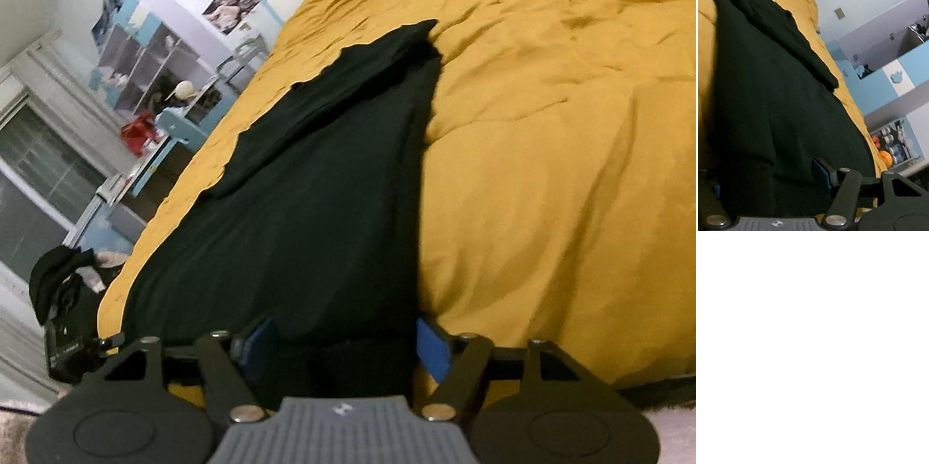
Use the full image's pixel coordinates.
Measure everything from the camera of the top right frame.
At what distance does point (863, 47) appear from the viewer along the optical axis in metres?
2.248

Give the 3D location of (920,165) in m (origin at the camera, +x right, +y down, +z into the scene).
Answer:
(1.251, 0.560, 2.076)

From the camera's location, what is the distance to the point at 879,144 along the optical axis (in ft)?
7.036

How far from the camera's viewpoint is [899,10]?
1935 mm

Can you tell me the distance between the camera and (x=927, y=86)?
1.931 meters

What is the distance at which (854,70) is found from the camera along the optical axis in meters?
2.219

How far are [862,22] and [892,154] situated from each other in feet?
5.366

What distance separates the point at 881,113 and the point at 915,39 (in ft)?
3.416

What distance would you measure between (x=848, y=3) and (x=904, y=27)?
2.361 ft

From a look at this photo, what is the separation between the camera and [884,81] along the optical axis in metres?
1.988

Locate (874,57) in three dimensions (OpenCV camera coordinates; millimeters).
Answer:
(775, -709, 2398)

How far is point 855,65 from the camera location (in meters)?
2.439

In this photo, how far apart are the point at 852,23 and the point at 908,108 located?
123.9cm

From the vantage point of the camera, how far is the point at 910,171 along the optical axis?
2.097 metres

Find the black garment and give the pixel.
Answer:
(776, 94)
